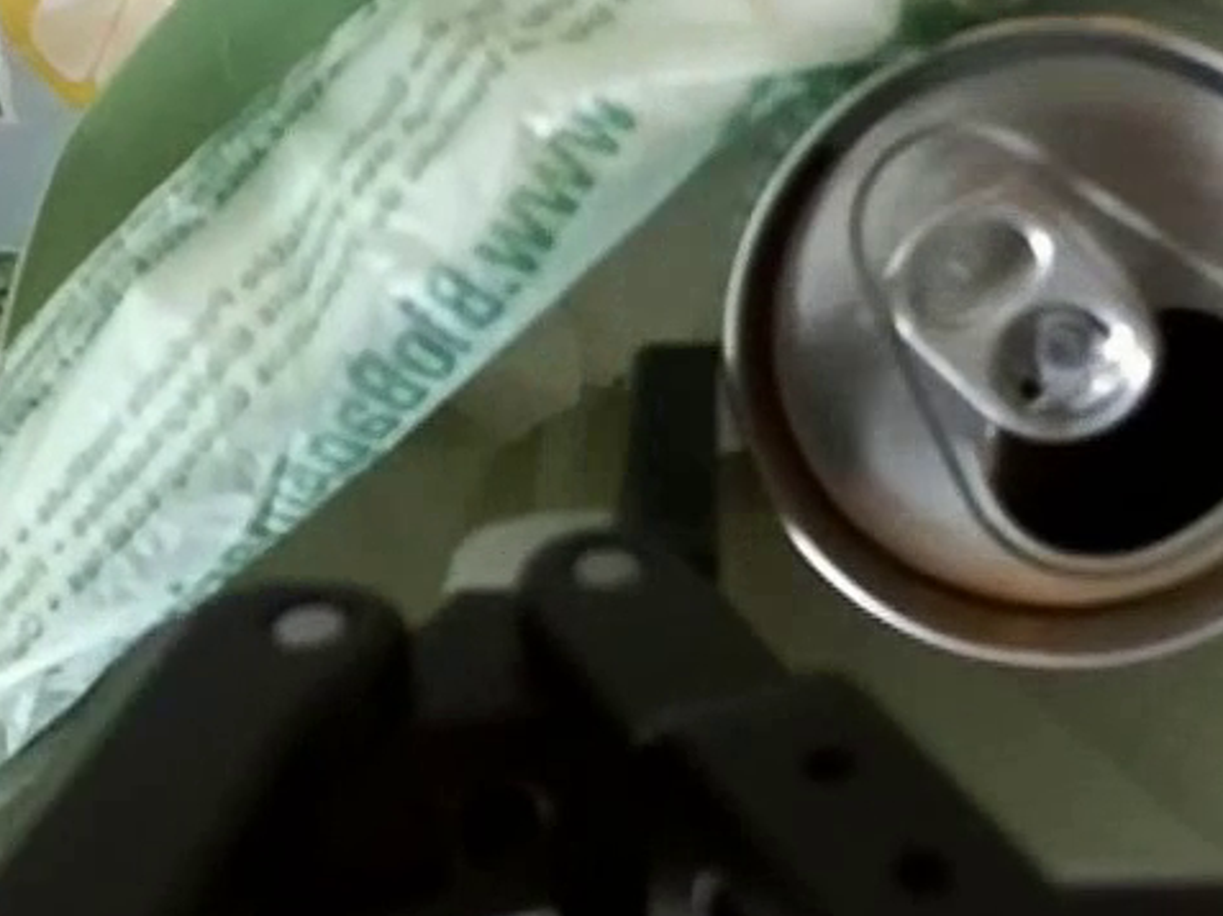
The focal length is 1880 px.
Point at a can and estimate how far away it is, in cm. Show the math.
Position in the image: (1070, 342)
Endpoints: (936, 48), (1214, 632)
Span in pixels = √((1214 − 936)² + (632 − 48)²) = 647 px
True span ≈ 5.4 cm
Distance = focal length × true span ÷ span in pixels = 1880 × 5.4 ÷ 647 = 15.7 cm
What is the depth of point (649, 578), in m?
0.121
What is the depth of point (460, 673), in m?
0.119
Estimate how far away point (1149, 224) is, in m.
0.152
